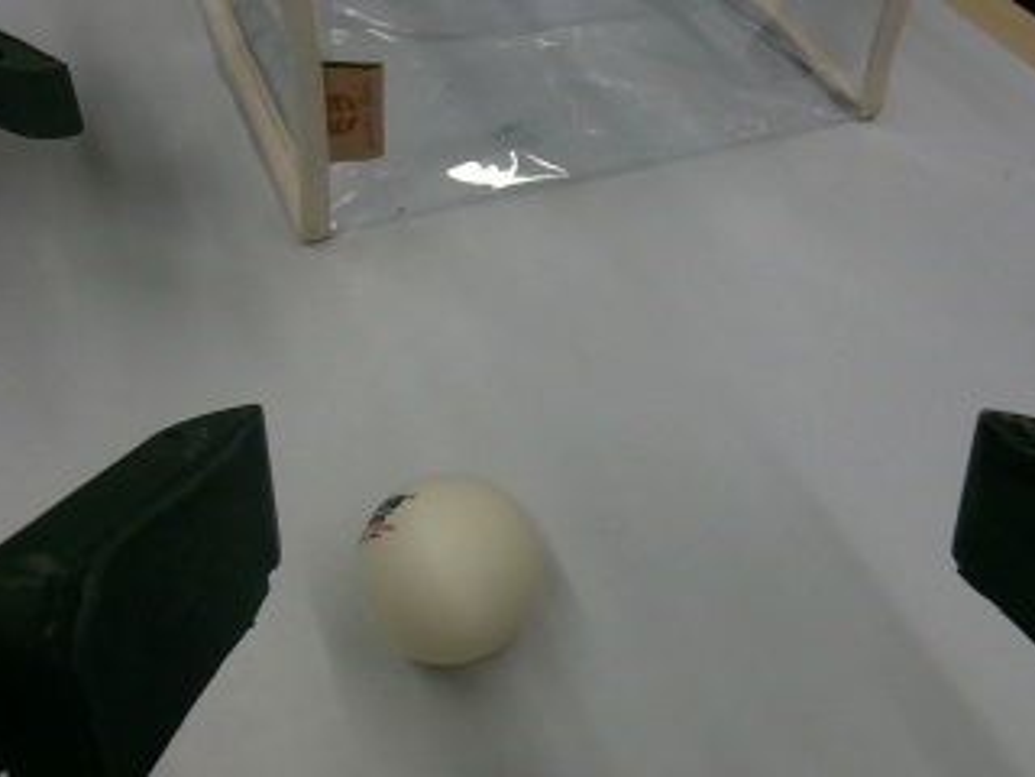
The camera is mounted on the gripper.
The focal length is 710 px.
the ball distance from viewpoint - 0.137m.
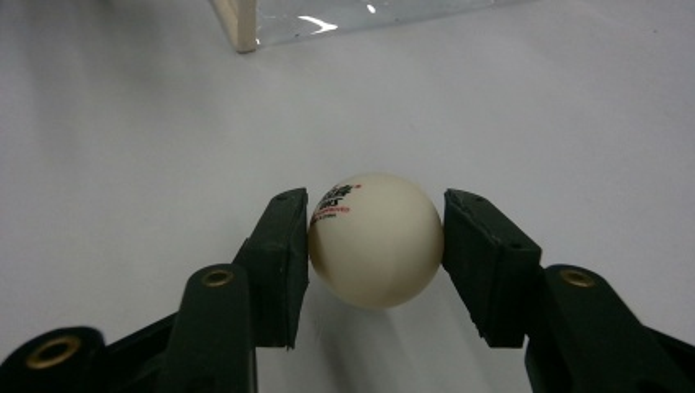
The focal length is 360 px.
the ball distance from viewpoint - 0.075m.
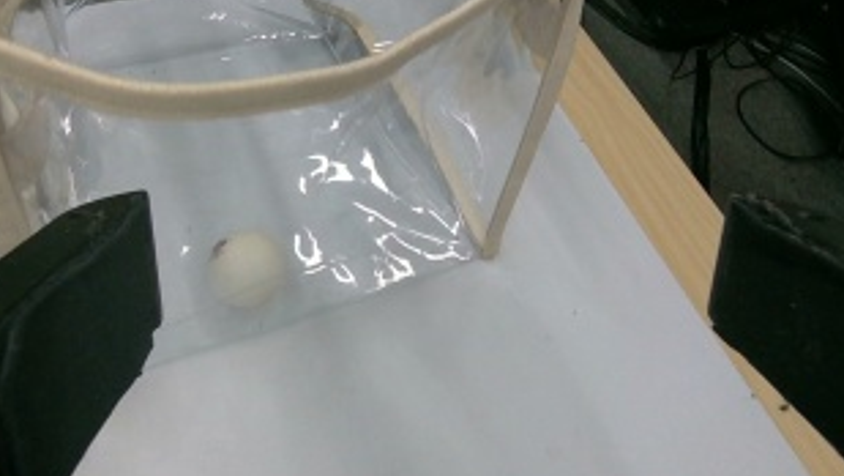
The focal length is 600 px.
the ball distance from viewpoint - 0.305m.
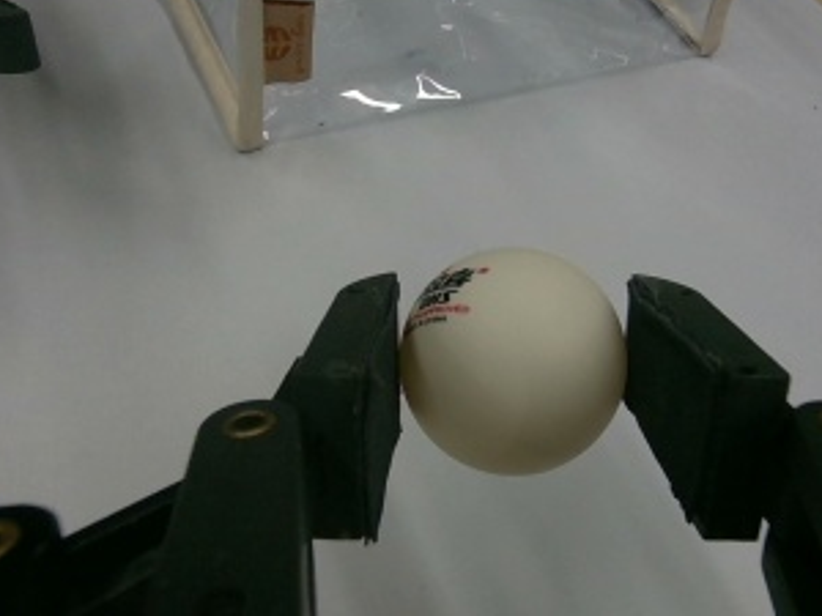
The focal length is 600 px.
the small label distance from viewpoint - 0.196m.
